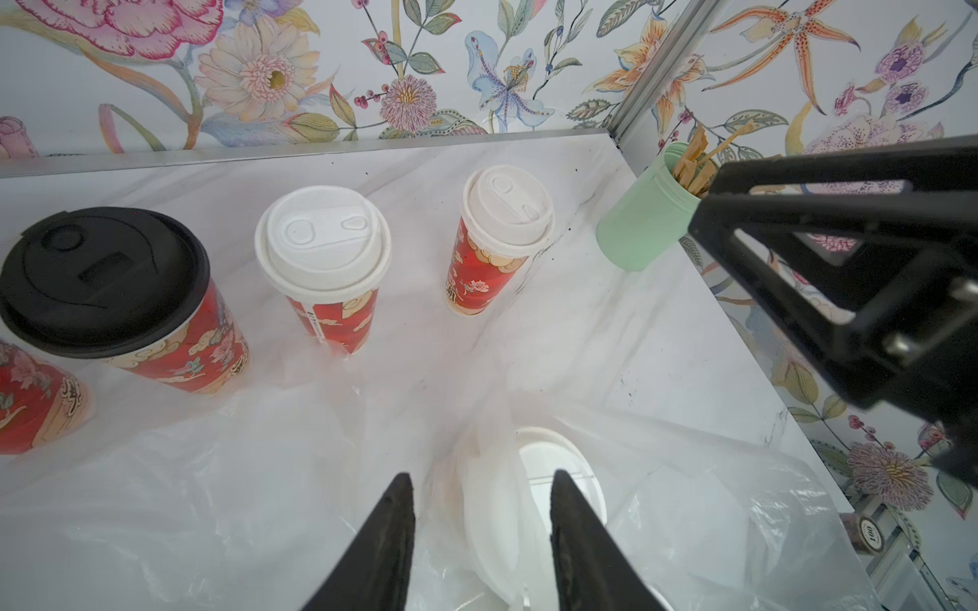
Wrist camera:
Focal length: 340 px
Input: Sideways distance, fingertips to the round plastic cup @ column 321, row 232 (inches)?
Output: Just about 4.4 inches left.
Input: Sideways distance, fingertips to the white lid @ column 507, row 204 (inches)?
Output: Just about 0.8 inches right.
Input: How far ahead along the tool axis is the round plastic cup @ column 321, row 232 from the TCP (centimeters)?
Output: It's 16.5 centimeters.
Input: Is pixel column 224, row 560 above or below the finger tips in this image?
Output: In the image, pixel column 224, row 560 is below the finger tips.
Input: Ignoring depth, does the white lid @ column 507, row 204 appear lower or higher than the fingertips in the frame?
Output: In the frame, the white lid @ column 507, row 204 appears higher than the fingertips.
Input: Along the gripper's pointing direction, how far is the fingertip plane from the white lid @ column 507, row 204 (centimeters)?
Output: Still 23.3 centimeters.
